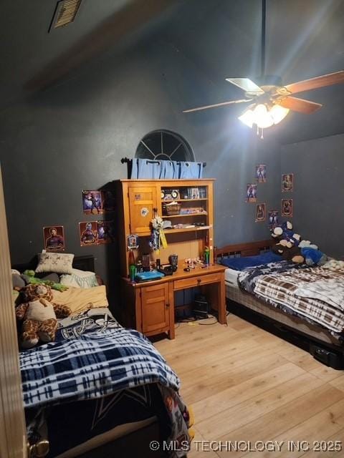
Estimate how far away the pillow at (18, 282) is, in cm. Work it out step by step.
Edge pixels: (17, 273), (17, 289)
Real size ≈ 13.5 cm
Size in the image = 289 − 273 = 16 px
Focal length ≈ 290 px
Depth = focal length × real size ÷ size in the image = 290 × 13.5 ÷ 16 = 244.7 cm
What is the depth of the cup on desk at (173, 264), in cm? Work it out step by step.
Edge pixels: (173, 254), (173, 272)
Real size ≈ 22.0 cm
Size in the image = 272 − 254 = 18 px
Depth = focal length × real size ÷ size in the image = 290 × 22.0 ÷ 18 = 354.4 cm
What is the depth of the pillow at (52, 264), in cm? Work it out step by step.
Edge pixels: (38, 262), (72, 263)
Real size ≈ 35.2 cm
Size in the image = √((72 − 38)² + (263 − 262)²) = 34 px
Depth = focal length × real size ÷ size in the image = 290 × 35.2 ÷ 34 = 300.2 cm
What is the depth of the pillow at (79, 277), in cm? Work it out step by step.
Edge pixels: (60, 276), (97, 280)
Real size ≈ 38.5 cm
Size in the image = √((97 − 60)² + (280 − 276)²) = 37 px
Depth = focal length × real size ÷ size in the image = 290 × 38.5 ÷ 37 = 301.8 cm
